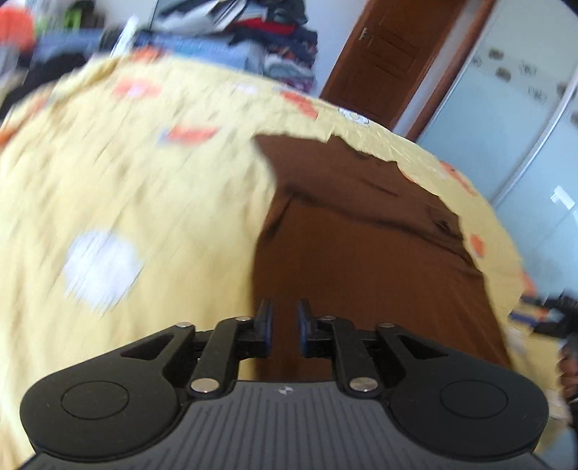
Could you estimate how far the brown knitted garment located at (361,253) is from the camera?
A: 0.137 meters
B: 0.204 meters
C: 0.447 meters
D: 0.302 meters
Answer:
D
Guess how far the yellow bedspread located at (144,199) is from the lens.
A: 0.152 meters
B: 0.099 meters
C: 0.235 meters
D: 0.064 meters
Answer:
C
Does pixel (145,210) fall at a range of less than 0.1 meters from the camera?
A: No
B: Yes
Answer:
A
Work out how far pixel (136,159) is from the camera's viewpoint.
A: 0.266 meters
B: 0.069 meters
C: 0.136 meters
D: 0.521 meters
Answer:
A
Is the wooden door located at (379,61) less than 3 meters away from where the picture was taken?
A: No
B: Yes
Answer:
B
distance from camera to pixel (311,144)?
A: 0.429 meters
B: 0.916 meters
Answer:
A
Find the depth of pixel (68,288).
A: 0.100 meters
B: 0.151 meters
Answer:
B
